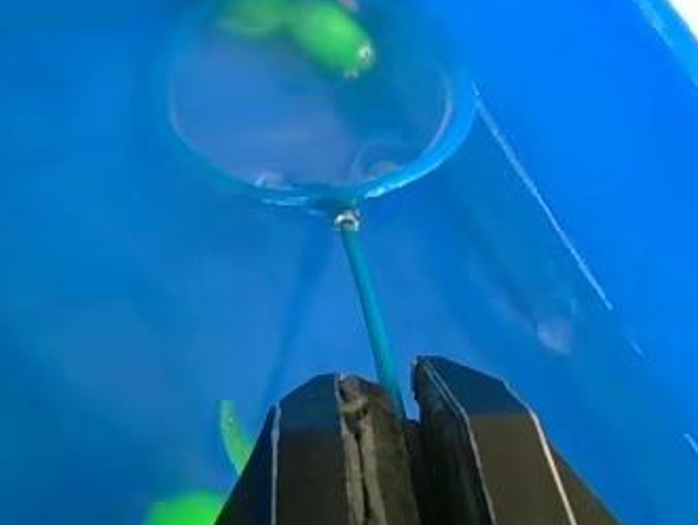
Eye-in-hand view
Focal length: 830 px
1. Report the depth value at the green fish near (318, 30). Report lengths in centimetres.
Relative to the camera, the green fish near (318, 30) sits at a depth of 20.1 centimetres.
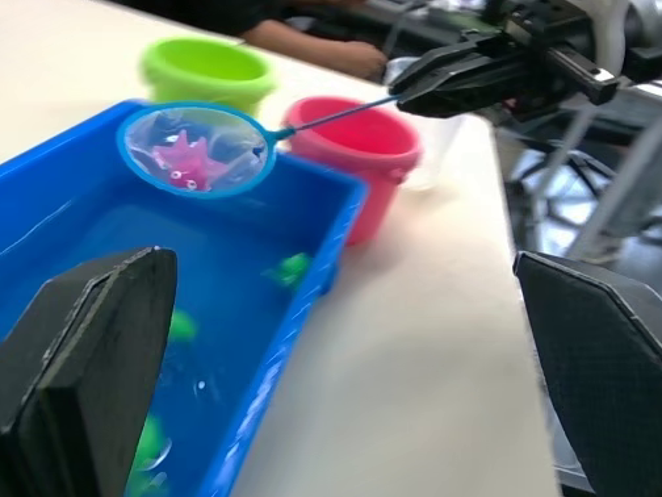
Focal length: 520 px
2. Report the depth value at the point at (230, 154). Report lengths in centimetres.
Relative to the camera, the point at (230, 154) sits at a depth of 28.1 centimetres.
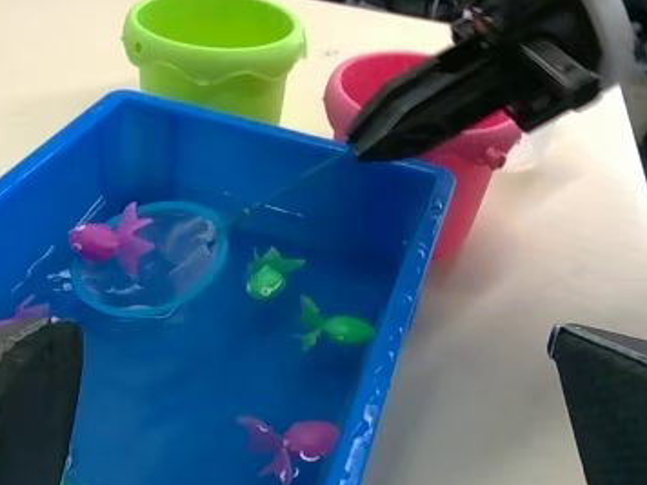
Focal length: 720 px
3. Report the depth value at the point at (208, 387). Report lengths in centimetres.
Relative to the camera, the point at (208, 387) sits at a depth of 28.4 centimetres.
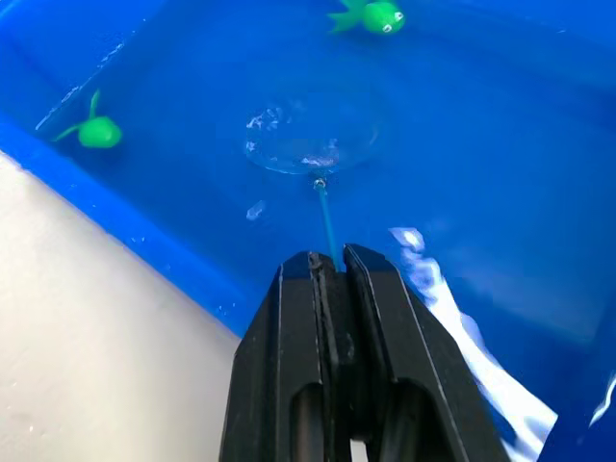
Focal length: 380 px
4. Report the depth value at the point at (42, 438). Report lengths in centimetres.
Relative to the camera, the point at (42, 438) sits at a depth of 16.4 centimetres.
